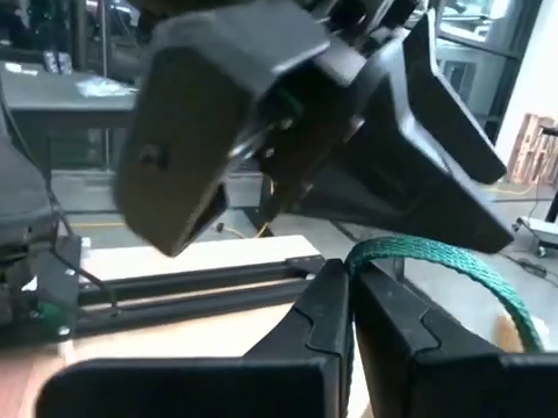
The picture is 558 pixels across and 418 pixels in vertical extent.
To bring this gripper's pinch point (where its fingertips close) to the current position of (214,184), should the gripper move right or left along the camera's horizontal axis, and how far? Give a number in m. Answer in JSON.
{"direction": "left", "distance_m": 0.034}

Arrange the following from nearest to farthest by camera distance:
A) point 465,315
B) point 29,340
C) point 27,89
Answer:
point 29,340, point 27,89, point 465,315

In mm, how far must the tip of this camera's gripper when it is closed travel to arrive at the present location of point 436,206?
34

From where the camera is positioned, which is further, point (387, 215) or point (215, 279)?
point (215, 279)

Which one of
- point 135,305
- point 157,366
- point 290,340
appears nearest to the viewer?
point 157,366

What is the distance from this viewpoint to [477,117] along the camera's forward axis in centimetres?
473.9

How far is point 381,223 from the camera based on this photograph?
12.3 centimetres

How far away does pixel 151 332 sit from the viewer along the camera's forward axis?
426mm

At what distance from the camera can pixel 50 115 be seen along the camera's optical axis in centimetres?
80.4

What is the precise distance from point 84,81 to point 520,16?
16.962ft

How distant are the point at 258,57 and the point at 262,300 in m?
0.448

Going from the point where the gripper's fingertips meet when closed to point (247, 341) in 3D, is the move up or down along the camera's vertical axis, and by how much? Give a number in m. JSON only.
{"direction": "down", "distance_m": 0.131}

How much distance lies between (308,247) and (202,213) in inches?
22.63

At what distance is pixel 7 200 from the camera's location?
1.094 ft

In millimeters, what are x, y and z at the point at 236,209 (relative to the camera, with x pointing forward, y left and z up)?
(2994, 321, -4)

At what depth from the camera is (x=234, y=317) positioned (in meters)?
0.465

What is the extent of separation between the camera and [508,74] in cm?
453.3

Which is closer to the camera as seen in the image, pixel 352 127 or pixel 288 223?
pixel 352 127

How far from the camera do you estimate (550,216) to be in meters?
3.220

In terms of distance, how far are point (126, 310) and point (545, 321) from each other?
94.49 inches

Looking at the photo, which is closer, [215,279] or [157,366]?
[157,366]

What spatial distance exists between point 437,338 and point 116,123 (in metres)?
0.940

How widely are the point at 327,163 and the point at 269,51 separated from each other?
0.055m

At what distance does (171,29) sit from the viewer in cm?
6.4

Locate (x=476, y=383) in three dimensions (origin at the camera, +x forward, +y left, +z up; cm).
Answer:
(3.8, -2.1, -1.9)

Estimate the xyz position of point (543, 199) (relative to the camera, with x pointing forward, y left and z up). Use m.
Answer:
(4.174, -3.163, 0.118)

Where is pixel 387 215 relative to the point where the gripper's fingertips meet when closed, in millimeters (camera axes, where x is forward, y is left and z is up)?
(14, -14, 16)
